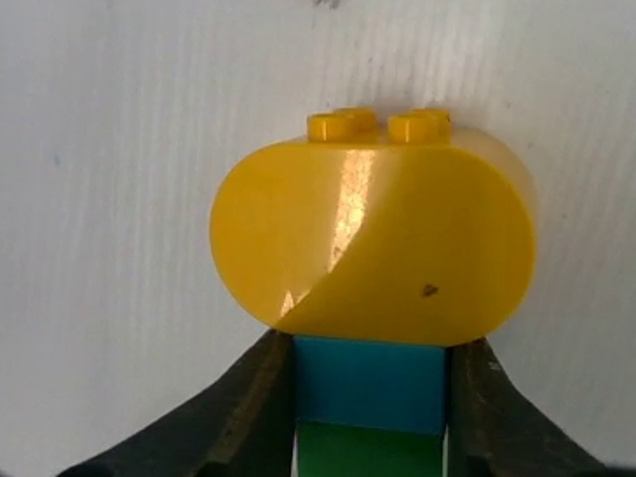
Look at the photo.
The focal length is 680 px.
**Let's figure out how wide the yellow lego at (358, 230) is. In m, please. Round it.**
0.06 metres

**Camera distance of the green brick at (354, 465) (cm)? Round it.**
14 centimetres

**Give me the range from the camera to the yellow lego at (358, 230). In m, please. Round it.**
0.12 metres

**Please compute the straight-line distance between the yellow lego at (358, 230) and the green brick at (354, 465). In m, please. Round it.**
0.05 metres

